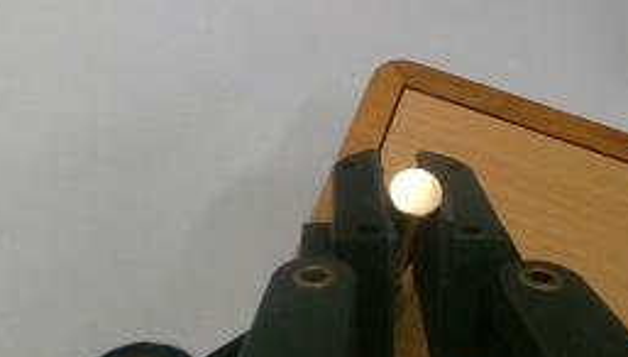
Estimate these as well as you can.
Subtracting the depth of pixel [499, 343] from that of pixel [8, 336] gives eight centimetres.
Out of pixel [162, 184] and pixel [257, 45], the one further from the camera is pixel [257, 45].
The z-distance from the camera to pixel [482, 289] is eight centimetres.
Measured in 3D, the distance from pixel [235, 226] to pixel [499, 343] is twelve centimetres.
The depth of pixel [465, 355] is eight centimetres.
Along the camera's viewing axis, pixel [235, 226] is eighteen centimetres out.
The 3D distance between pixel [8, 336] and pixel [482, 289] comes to fourteen centimetres.
